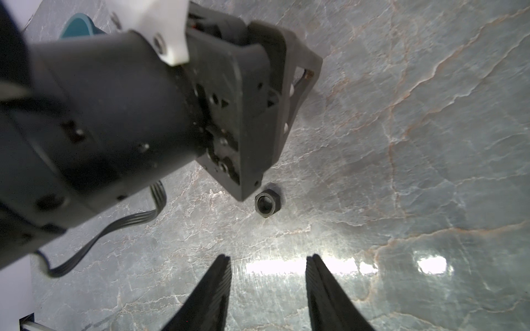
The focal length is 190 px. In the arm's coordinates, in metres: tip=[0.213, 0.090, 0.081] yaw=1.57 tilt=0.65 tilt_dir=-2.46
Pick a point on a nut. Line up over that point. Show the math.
Nut: pixel (267, 203)
Going straight down, the gripper lands at: (302, 227)
Gap right in the picture ≈ -0.030 m
Gap up in the picture ≈ 0.017 m
Picture right, in the arm's axes = (cos(yaw), sin(yaw)) = (cos(1.57), sin(1.57)) = (0.001, 1.000)
Picture up, in the arm's axes = (-sin(yaw), cos(yaw)) = (-1.000, 0.001)
Move = gap right · picture right + gap up · picture up = -0.030 · (0.001, 1.000) + 0.017 · (-1.000, 0.001) = (-0.017, -0.030) m
Target = tip + move = (0.213, 0.090) + (-0.017, -0.030) = (0.196, 0.060) m
Distance to move = √((-0.017)² + (-0.030)²) = 0.034 m
Lined up before moving (within 0.02 m)? 0.034 ≥ 0.02, so no
